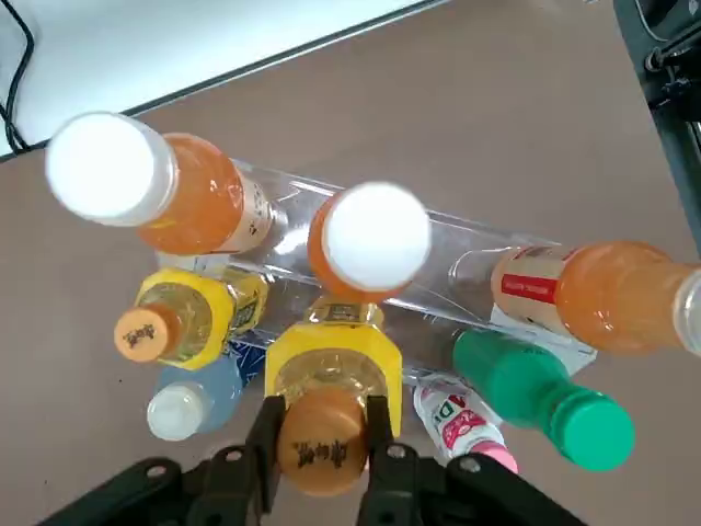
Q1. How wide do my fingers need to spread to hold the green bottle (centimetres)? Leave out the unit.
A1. 5.4

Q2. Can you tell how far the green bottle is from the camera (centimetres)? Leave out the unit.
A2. 31.5

